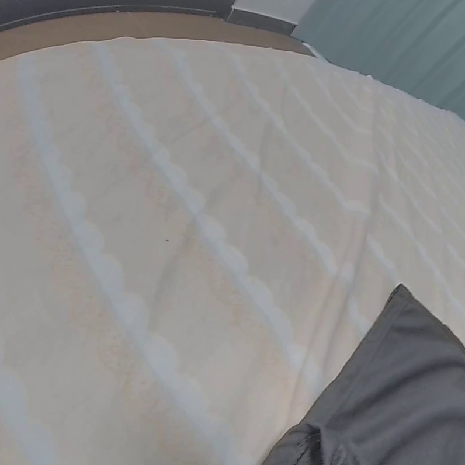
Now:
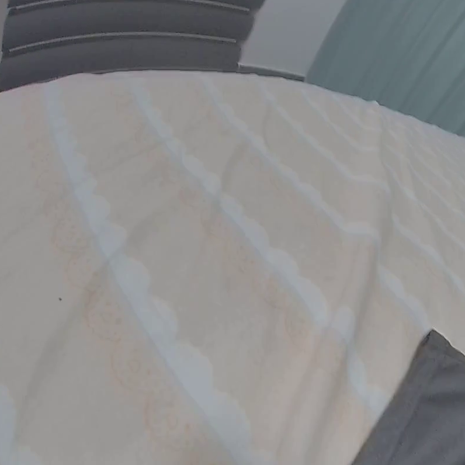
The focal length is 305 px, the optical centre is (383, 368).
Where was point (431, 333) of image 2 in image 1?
[400, 286]
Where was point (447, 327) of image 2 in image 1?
[411, 283]
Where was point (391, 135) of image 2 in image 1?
[382, 115]
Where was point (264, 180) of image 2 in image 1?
[288, 160]
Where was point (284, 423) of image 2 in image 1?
[313, 330]
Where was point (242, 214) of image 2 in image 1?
[277, 189]
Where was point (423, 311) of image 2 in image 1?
[396, 270]
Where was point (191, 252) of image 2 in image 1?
[248, 216]
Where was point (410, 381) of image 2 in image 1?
[385, 315]
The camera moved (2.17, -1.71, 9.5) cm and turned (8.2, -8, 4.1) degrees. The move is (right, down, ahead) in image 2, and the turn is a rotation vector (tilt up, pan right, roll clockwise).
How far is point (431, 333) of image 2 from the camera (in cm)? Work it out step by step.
Match in image 1: (400, 286)
Lens distortion: small
Corrected for the turn = (400, 286) rotated by (-8.2, 8, -4.1) degrees = (438, 328)
Shift in x = 438 − 431 = 7 px, too small to triangulate
Depth by eye ≈ 20.4 cm
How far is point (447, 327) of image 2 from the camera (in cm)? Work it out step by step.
Match in image 1: (411, 283)
Lens distortion: small
Corrected for the turn = (411, 283) rotated by (-8.2, 8, -4.1) degrees = (449, 324)
Shift in y = 324 − 327 = -3 px, too small to triangulate
Depth by eye ≈ 22.7 cm
